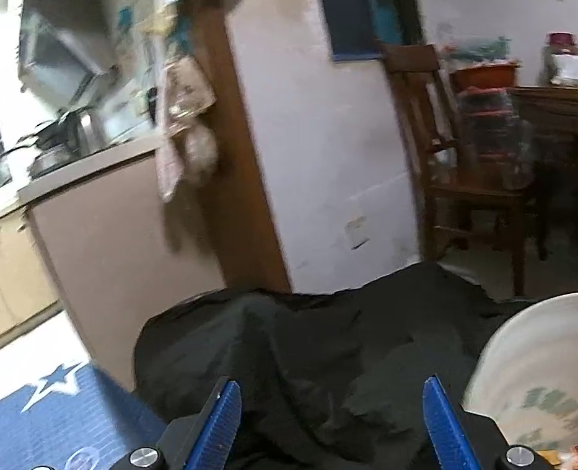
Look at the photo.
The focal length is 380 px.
Q: What's the depth to point 213,189? No need to be exact.
A: 42 inches
Q: Distance from the black cloth at pixel 319,355 to point 86,402? No need to be exact.
A: 22 inches
Q: Where in the image do you see the blue star-patterned table, and how far from the camera (in inches)?
A: 41,405, 15 inches
Q: Camera distance of point 314,134? No need to be exact.
A: 42 inches
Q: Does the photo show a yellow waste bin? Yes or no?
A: No
